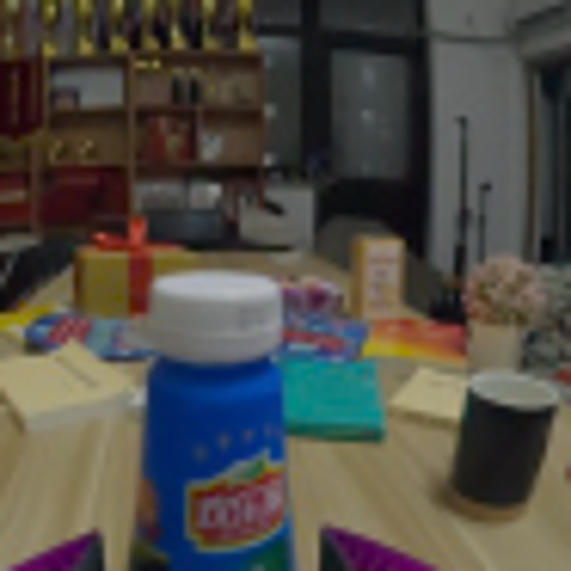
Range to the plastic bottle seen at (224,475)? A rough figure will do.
Roughly 16 cm from the viewpoint.

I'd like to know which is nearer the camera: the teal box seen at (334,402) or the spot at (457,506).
The spot at (457,506) is nearer the lens.

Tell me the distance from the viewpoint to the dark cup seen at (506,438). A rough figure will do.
It's 39 cm away.

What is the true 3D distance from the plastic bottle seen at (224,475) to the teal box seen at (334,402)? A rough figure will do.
That's roughly 45 cm.

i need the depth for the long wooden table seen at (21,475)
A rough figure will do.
Around 41 cm.

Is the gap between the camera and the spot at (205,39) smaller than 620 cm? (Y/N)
Y

